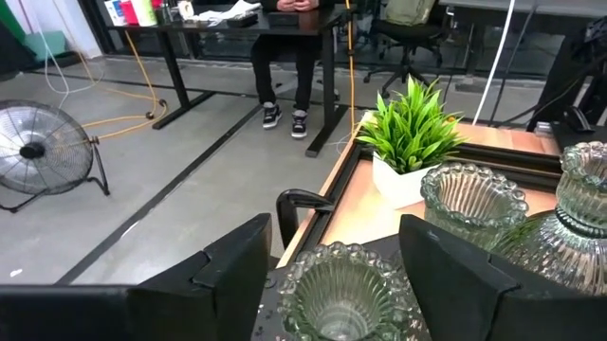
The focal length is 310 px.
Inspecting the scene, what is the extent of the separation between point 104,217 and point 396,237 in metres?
1.85

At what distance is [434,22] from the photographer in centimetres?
245.2

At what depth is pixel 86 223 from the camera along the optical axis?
1.62 meters

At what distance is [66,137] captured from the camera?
165.5 centimetres

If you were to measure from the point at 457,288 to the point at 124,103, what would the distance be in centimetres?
337.4

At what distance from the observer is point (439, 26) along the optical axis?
241.4 cm

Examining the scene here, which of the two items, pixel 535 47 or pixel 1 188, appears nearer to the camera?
pixel 1 188

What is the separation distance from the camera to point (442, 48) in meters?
3.06

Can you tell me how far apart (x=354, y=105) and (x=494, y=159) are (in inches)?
84.45

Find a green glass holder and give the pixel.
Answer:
(343,294)

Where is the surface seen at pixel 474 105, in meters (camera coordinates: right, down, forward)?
(1.357, -0.549, 2.458)

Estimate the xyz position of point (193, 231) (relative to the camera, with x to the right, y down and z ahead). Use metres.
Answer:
(-0.566, 0.292, 1.542)

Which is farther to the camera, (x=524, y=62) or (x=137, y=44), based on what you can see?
(x=137, y=44)

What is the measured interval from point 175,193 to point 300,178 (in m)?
0.73

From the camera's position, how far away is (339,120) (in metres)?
2.35

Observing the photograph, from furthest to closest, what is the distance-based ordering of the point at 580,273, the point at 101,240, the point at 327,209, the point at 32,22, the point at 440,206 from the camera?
the point at 32,22 → the point at 101,240 → the point at 327,209 → the point at 580,273 → the point at 440,206

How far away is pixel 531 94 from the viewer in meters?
2.57

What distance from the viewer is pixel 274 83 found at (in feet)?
9.08
